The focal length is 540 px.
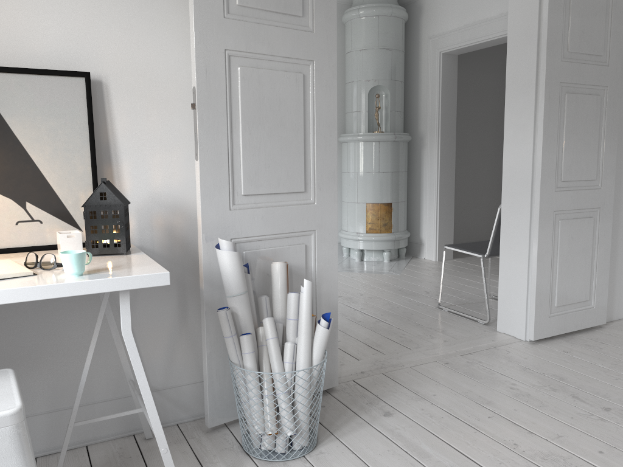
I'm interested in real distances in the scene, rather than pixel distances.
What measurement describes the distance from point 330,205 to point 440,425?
1026 mm

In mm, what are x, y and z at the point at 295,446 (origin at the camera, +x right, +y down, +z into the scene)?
(-58, 797, 2005)

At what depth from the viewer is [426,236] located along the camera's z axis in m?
5.81

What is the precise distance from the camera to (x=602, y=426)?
2170 millimetres

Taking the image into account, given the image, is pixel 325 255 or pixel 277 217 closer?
pixel 277 217

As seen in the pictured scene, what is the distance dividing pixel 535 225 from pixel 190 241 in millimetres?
1965

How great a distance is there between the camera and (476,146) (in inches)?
271

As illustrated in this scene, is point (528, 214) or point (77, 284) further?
point (528, 214)

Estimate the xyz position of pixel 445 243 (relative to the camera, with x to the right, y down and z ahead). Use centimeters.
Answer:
(143, 13, 573)

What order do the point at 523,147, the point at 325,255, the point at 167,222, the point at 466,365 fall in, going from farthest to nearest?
1. the point at 523,147
2. the point at 466,365
3. the point at 325,255
4. the point at 167,222

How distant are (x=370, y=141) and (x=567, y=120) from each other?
101 inches

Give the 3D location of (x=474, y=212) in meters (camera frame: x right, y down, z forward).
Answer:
(2.11, -0.25, 6.98)

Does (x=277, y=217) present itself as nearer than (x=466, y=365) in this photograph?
Yes

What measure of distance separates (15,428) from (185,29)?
1511 mm

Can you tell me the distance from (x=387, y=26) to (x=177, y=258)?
4.09 meters

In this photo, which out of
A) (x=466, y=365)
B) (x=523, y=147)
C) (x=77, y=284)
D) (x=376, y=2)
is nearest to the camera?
(x=77, y=284)

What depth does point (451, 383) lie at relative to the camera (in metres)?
2.60

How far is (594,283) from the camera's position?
131 inches

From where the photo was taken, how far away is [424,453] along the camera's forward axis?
1.98 m

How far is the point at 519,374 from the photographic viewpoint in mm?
2702

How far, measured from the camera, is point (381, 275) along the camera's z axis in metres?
5.05

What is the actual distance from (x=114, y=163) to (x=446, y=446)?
1.64 meters

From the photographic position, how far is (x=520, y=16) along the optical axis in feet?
10.0
